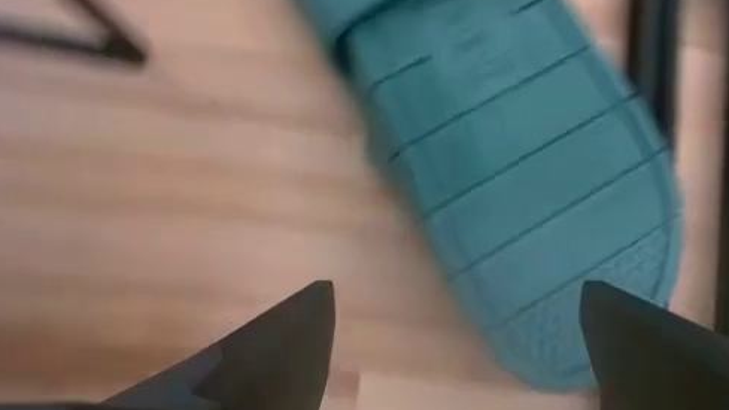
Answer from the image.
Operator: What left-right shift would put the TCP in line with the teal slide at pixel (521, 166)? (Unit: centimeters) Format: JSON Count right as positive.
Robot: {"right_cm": 2.7}
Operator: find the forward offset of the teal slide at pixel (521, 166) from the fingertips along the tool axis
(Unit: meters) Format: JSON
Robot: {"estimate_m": 0.086}
